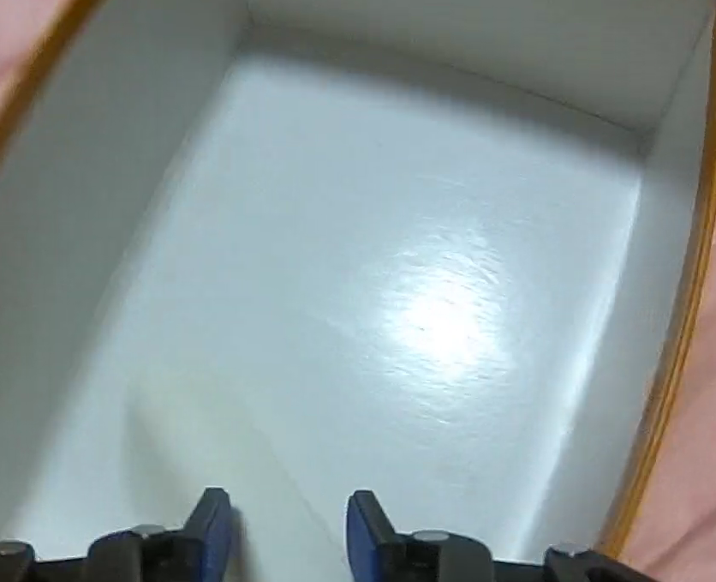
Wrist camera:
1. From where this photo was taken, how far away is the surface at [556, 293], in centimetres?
26.0 cm
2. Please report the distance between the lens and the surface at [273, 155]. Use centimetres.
29.4 cm
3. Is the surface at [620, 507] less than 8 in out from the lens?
Yes
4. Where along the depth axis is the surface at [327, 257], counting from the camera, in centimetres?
27.5 cm
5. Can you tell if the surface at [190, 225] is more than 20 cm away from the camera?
Yes
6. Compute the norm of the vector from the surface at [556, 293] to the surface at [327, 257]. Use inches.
3.9 in
